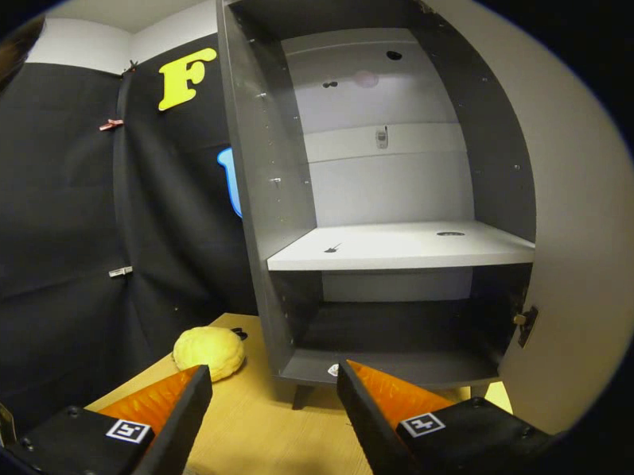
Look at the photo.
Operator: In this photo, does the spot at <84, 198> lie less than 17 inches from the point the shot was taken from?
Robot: nope
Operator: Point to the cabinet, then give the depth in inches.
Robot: <387, 245>, 13.1 inches
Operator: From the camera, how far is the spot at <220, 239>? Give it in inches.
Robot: The spot at <220, 239> sits about 30.7 inches away.
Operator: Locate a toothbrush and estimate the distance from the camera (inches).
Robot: This photo doesn't show any toothbrush.
